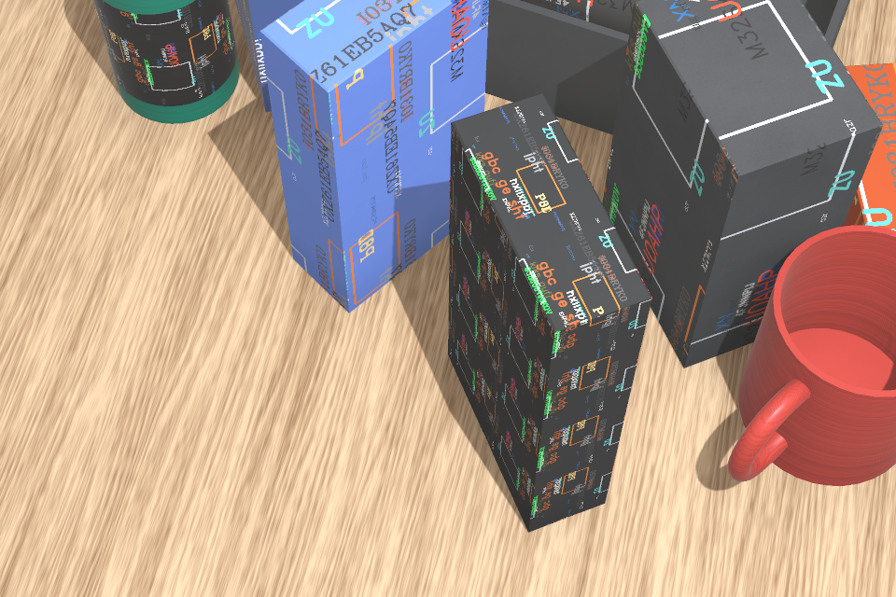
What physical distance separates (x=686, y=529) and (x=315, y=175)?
225 mm

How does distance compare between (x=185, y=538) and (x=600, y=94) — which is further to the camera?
(x=600, y=94)

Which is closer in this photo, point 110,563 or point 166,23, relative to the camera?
point 110,563

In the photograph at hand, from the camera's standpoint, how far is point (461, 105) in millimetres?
723

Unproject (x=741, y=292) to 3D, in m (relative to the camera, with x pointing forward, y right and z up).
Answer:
(0.725, 0.128, 0.003)

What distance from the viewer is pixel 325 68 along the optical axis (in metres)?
0.64

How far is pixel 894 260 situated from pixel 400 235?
22.1 centimetres

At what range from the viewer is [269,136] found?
32.90 inches

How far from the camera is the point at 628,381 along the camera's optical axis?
0.63 meters

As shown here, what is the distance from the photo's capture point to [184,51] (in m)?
0.79

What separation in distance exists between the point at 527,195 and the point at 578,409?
0.09 m

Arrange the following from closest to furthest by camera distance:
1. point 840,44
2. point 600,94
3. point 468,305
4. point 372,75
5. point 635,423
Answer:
point 372,75 → point 468,305 → point 635,423 → point 600,94 → point 840,44

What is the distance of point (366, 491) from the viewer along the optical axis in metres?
0.74

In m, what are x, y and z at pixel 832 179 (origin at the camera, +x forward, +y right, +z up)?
(0.666, 0.154, 0.048)

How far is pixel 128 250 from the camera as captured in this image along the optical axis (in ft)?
2.63

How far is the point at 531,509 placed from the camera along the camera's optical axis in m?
0.71

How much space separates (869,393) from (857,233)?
3.01 inches
